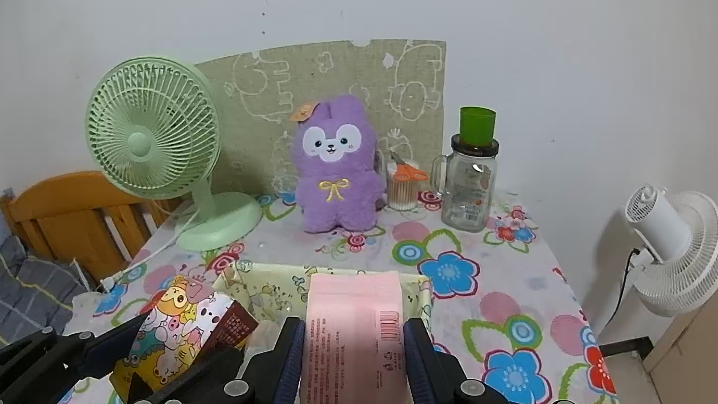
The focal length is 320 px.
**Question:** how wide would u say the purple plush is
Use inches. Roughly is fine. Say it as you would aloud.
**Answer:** Five inches.

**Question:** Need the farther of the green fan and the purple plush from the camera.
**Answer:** The purple plush.

